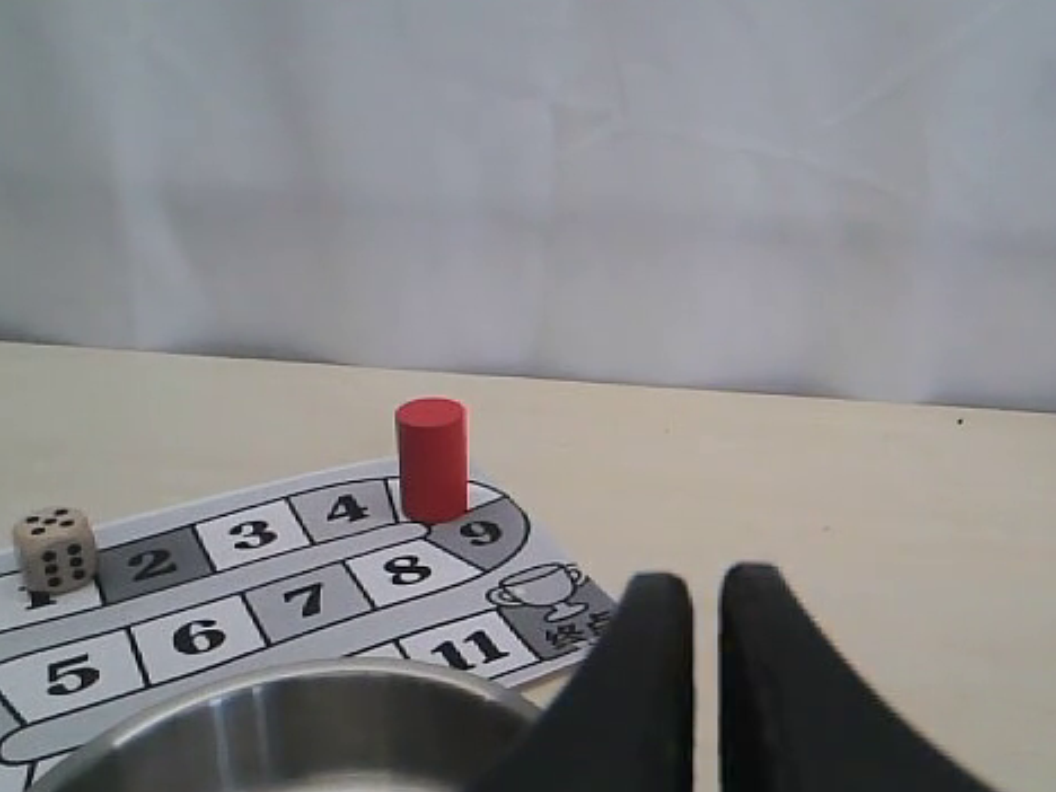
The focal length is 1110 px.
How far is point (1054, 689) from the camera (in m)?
0.47
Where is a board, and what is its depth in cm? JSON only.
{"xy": [298, 569], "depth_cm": 51.9}
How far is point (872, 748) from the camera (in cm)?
7.9
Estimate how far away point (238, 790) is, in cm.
38.4
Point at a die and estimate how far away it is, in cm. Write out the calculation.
Position in the image: (55, 538)
Endpoints: (55, 508), (55, 592)
Apparent span = 592 − 508 = 84 px
Real span ≈ 3.6 cm
Distance from the camera = focal length × real span ÷ apparent span = 1110 × 3.6 ÷ 84 = 47.6 cm
